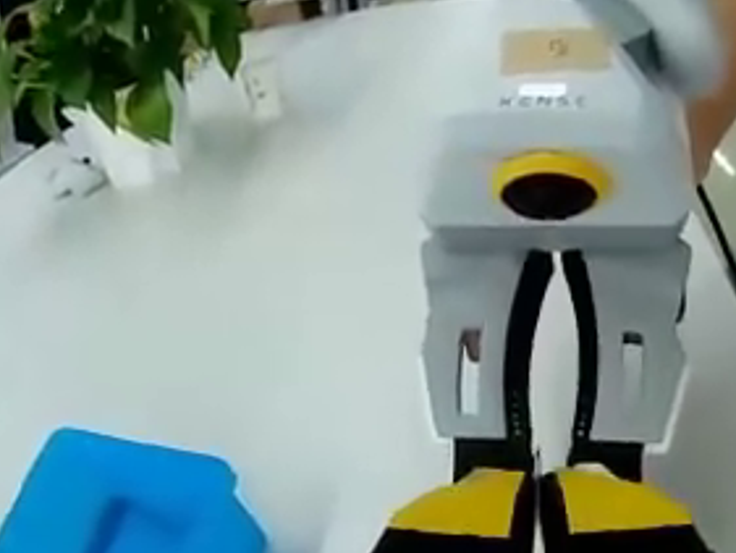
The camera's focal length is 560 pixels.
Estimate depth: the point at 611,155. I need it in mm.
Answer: 111 mm
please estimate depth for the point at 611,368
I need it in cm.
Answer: 14.8 cm
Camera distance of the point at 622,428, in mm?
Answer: 141 mm
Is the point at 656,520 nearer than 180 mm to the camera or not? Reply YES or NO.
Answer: YES
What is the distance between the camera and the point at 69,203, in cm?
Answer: 70.8 cm
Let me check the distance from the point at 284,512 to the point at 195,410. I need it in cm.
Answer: 10.2 cm
